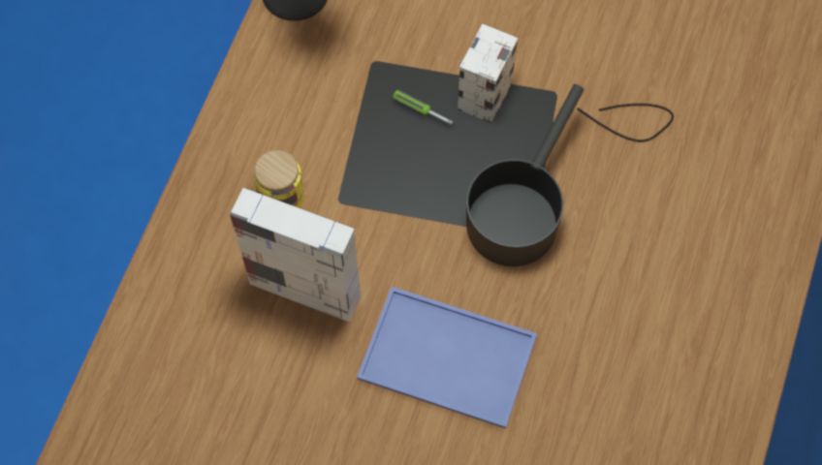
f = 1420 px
Could you check if the screwdriver near column 417, row 106 is closer to the camera than 6 ft? (Y/N) -> N
Find the depth of the jar near column 279, row 177. -> approximately 8.1 ft
The point at column 521, row 102 closer than 6 ft to the lens? (Y/N) -> N
What's the distance from my viewpoint to the point at column 490, row 212? -> approximately 8.5 ft
is the camera less than 20 ft away from the point at column 277, row 10
(Y/N) -> Y
What's the spatial distance between the screwdriver near column 417, row 106 and the box near column 487, row 73? -> approximately 0.6 ft
How far would I have to move to get from the point at column 277, row 10 to the jar near column 279, row 177 in a straight line? -> approximately 1.4 ft
Guess how far the box near column 487, row 73 is from the lens. -> approximately 8.3 ft
